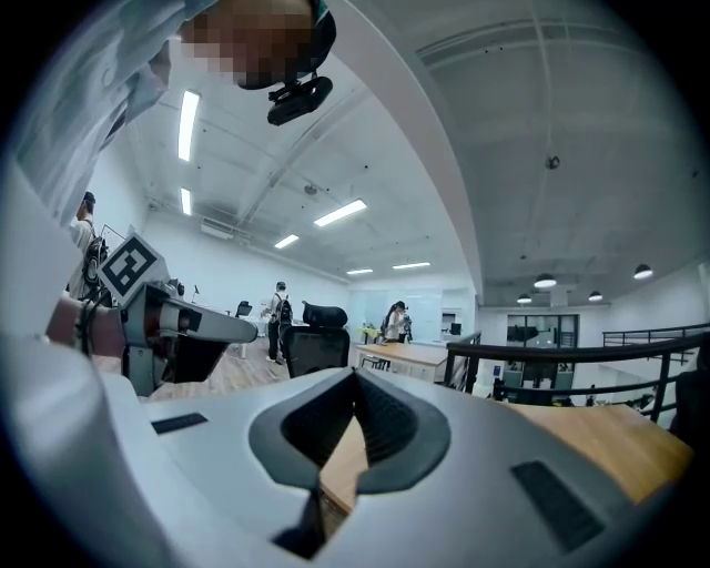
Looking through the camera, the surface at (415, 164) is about 2.44 m away.
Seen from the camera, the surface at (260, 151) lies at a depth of 1.93 m.
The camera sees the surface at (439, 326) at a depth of 4.98 m.
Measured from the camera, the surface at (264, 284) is 4.82 m away.
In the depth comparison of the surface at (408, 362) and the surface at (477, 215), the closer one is the surface at (408, 362).
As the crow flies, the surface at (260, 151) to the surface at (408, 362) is 3.50 m.
